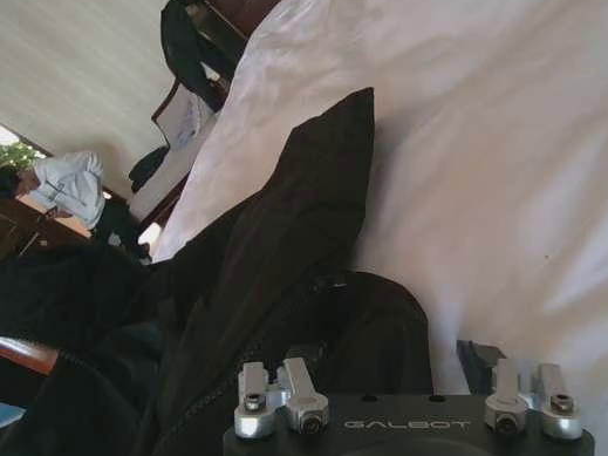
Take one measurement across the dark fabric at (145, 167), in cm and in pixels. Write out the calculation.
True size ≈ 44.3 cm
Opposite edges: (131, 184), (165, 145)
Size in the image = √((165 − 131)² + (184 − 145)²) = 52 px
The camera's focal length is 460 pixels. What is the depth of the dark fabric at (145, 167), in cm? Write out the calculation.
Depth = focal length × true size / size in the image = 460 × 44.3 / 52 = 391.9 cm
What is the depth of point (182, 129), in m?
3.246
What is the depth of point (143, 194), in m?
3.537
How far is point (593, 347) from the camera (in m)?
0.171
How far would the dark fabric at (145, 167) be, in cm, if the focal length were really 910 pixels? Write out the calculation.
Depth = focal length × true size / size in the image = 910 × 44.3 / 52 = 775.2 cm
